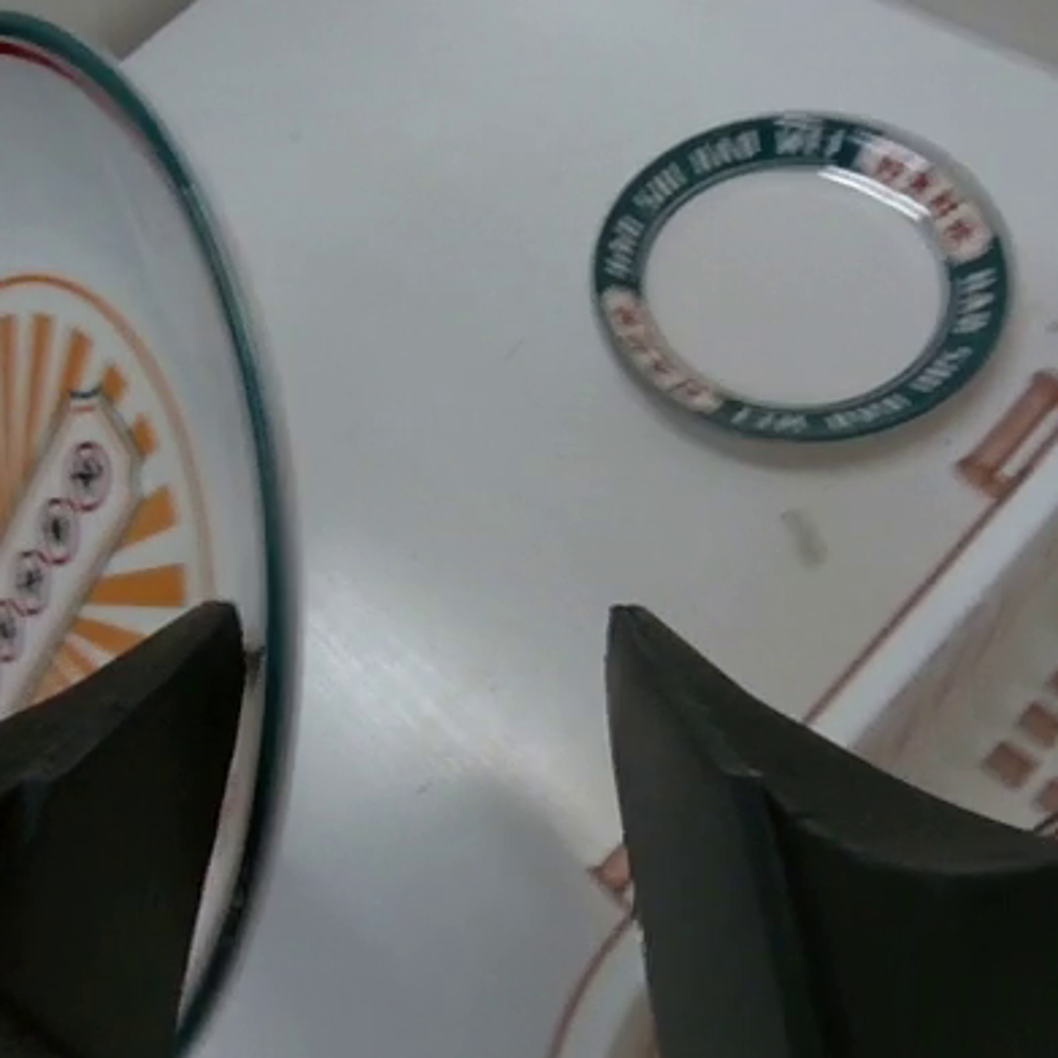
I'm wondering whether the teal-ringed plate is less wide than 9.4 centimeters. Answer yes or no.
no

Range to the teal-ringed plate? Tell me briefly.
The camera sees the teal-ringed plate at a depth of 53.6 centimeters.

